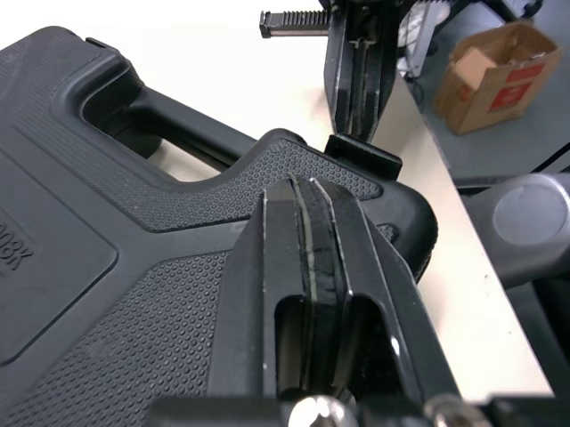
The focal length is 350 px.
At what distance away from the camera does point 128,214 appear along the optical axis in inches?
4.34

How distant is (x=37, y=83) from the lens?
0.504ft

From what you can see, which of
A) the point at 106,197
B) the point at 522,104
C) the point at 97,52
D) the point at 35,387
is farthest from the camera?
the point at 522,104

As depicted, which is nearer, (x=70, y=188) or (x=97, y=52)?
(x=70, y=188)

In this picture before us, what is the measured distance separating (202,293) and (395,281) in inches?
2.00

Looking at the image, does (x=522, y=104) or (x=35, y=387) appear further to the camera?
(x=522, y=104)

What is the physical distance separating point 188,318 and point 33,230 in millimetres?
65

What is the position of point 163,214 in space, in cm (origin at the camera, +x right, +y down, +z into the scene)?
(-3.8, 0.1, 10.9)

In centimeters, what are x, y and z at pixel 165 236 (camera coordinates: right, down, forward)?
(-3.6, 0.7, 10.4)

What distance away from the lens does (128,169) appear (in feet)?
0.403

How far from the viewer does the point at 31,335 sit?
0.090 metres

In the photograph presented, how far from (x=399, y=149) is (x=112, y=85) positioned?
15.5 cm

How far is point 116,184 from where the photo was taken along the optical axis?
119 millimetres

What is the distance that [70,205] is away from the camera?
116 millimetres

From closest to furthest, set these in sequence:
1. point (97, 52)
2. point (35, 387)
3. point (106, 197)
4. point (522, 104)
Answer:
1. point (35, 387)
2. point (106, 197)
3. point (97, 52)
4. point (522, 104)

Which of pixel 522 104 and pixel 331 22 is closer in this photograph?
pixel 331 22

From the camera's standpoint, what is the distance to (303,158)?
12.1cm

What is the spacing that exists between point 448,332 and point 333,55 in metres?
0.137

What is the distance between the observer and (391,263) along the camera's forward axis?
0.207 feet

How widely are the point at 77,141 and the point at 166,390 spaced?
0.339ft

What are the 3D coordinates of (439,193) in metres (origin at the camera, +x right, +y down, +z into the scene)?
(0.082, -0.010, 0.186)

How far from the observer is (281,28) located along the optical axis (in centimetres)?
20.6

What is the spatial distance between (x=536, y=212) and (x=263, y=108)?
0.853ft
